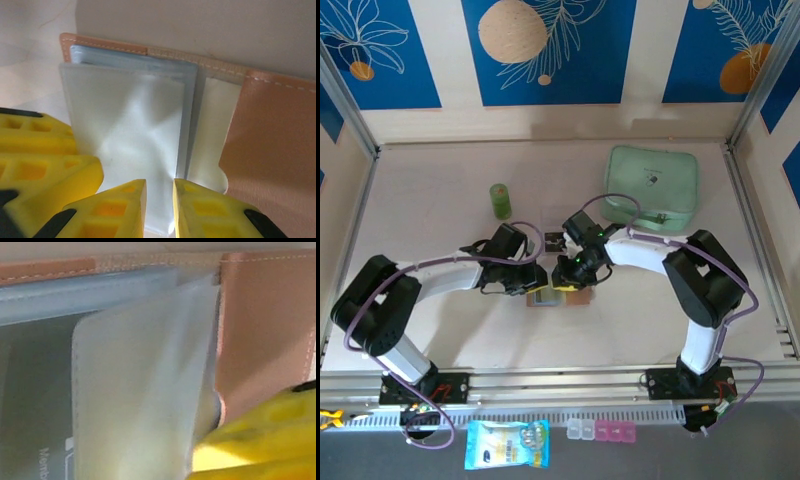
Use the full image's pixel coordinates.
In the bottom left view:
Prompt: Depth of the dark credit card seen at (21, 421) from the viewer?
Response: 8.3 cm from the camera.

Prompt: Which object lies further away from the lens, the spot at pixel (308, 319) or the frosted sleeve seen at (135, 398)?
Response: That would be the spot at pixel (308, 319).

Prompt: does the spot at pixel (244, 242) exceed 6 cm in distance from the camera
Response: yes

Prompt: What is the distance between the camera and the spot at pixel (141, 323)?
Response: 9.5 cm or so.

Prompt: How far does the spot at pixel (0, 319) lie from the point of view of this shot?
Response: Close to 7.4 cm.

